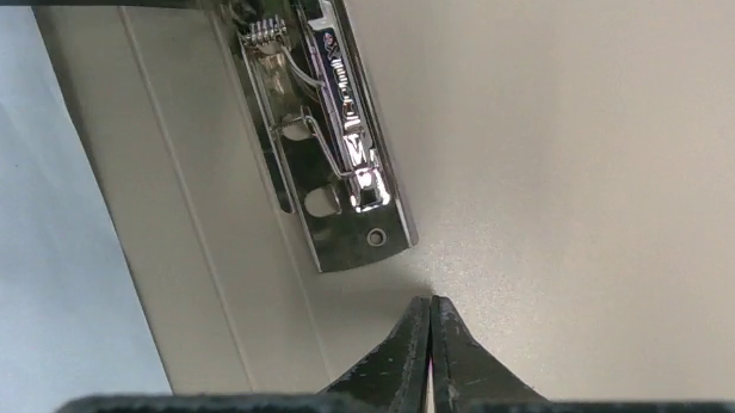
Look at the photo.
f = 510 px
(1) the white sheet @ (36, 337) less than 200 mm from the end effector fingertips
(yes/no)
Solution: yes
